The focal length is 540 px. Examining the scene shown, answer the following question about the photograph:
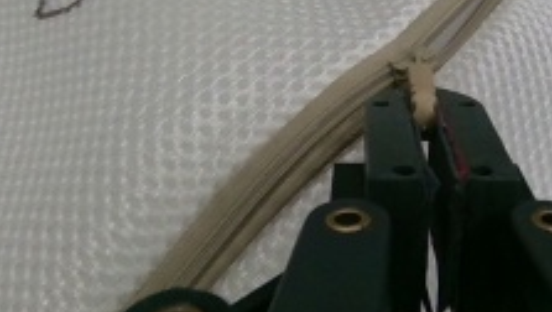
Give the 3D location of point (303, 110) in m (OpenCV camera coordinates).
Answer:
(0.007, -0.012, 0.139)

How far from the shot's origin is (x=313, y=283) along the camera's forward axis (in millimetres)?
62

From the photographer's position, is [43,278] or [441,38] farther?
[441,38]

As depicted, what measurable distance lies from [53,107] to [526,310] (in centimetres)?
13.8

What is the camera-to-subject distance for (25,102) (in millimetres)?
168

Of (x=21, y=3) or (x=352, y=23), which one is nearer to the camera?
(x=352, y=23)

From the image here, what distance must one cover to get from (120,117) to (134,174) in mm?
24

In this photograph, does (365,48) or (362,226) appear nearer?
(362,226)

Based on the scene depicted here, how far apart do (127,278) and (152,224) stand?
0.012 metres

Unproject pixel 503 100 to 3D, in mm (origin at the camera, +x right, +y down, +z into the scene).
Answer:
(73, -18, 162)

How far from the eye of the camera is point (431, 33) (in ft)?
0.524

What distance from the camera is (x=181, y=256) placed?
0.116 meters

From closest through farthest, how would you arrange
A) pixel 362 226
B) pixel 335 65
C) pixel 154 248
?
pixel 362 226
pixel 154 248
pixel 335 65

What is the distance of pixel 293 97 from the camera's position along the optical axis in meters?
0.141

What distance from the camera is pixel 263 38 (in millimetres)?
161

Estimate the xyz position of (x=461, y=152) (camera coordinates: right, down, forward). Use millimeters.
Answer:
(29, 0, 81)

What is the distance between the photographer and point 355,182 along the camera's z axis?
89 millimetres

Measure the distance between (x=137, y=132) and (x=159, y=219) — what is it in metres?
0.029

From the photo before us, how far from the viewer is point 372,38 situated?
0.506 ft

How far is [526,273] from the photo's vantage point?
0.063 meters

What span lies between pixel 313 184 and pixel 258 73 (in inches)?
1.47

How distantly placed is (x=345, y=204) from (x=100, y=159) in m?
0.082

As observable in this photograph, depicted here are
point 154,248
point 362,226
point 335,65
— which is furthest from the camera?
point 335,65
